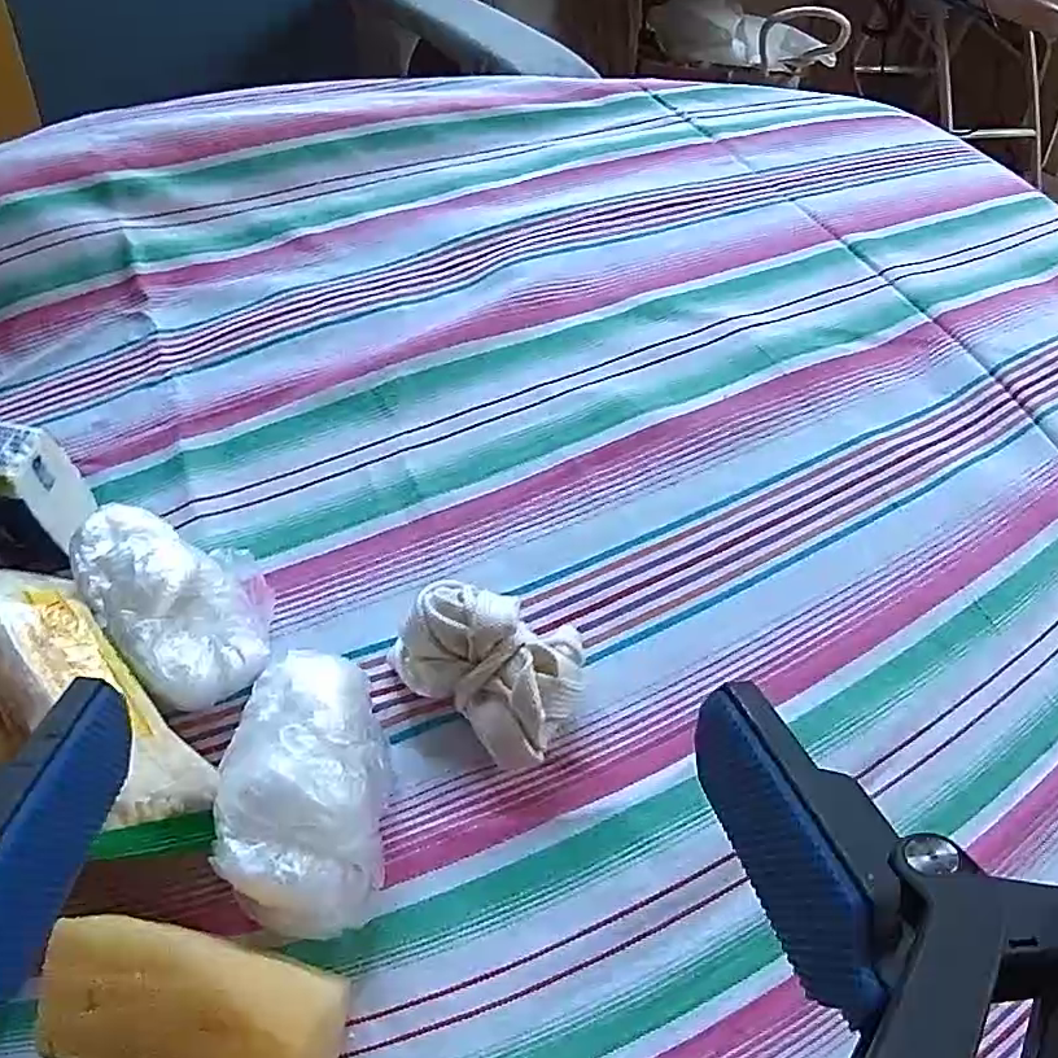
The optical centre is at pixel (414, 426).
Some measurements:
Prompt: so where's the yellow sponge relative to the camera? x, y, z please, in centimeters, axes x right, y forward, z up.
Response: [-3.9, 11.1, -9.9]

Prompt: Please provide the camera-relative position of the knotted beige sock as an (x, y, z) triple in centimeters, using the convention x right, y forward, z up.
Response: [2.2, 20.3, -5.6]

